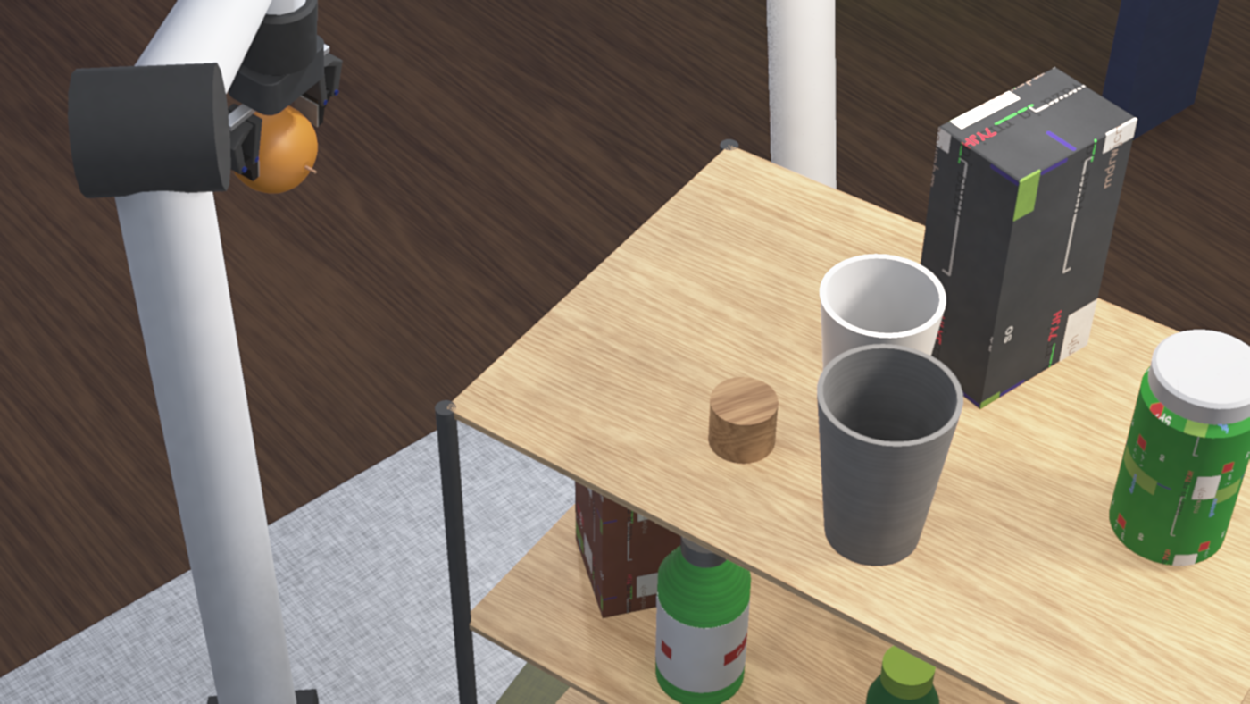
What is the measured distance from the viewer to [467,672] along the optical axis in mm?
1334

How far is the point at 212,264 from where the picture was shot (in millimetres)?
1042

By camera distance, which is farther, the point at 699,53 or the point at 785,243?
the point at 699,53

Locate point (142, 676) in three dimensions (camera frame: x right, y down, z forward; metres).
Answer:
(-0.362, 0.243, 1.519)

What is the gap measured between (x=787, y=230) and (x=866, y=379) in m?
0.241

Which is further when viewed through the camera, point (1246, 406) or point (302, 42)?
point (302, 42)

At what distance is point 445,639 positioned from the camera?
154.7 centimetres

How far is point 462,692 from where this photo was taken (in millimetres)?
1350

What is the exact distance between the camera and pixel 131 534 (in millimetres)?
2468

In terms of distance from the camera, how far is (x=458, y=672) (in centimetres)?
133.7

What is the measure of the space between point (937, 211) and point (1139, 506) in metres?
0.196

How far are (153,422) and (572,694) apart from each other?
1.255m

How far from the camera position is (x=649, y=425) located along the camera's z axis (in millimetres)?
1166

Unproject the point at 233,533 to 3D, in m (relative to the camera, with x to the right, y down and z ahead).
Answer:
(-0.224, 0.104, 1.159)

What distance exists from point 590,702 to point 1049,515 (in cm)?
49.1

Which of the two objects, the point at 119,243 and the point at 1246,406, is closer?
the point at 1246,406

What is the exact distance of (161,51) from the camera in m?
1.045
